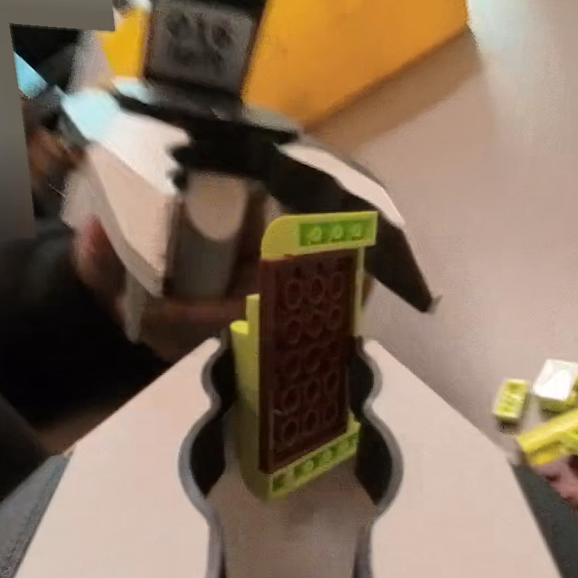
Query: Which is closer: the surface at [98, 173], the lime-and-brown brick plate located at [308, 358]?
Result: The lime-and-brown brick plate located at [308, 358] is nearer the lens.
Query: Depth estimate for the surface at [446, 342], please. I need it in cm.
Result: I'd estimate 24.3 centimeters.
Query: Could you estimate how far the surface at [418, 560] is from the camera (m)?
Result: Somewhere near 0.071 meters.
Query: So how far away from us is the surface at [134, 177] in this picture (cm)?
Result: Its depth is about 15.1 centimeters.
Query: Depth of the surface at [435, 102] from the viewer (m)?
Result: Close to 0.407 meters.
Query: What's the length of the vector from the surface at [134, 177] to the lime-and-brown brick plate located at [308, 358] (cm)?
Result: roughly 6.2 centimeters
